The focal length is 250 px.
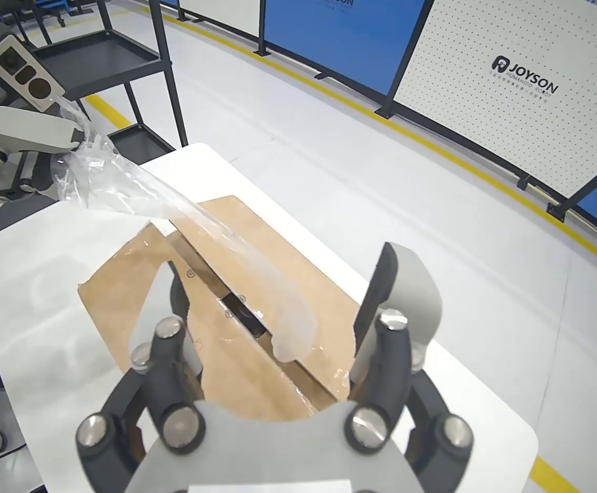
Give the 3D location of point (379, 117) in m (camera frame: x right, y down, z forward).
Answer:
(0.658, -1.041, 2.049)

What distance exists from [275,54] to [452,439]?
10.009 feet

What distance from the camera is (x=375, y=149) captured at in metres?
1.774

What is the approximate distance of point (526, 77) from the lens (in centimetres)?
148.3

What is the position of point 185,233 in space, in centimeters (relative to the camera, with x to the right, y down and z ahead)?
(-13.6, -1.3, 29.5)

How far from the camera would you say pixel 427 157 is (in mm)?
1835

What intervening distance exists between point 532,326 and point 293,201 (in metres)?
1.307

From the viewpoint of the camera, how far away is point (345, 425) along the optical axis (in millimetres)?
60

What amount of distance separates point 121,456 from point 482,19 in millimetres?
2335

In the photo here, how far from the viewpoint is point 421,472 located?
6.4cm

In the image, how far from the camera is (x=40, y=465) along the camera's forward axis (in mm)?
286

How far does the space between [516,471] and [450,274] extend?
3.338 feet

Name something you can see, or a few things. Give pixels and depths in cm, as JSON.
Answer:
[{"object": "box", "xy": [127, 266], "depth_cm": 27.4}]

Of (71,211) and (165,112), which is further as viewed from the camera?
(165,112)

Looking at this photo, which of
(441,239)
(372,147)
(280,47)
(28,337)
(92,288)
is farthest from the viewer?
(280,47)

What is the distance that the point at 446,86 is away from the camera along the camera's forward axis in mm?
1783

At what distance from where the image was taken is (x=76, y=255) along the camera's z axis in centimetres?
45.2

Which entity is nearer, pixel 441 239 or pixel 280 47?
pixel 441 239
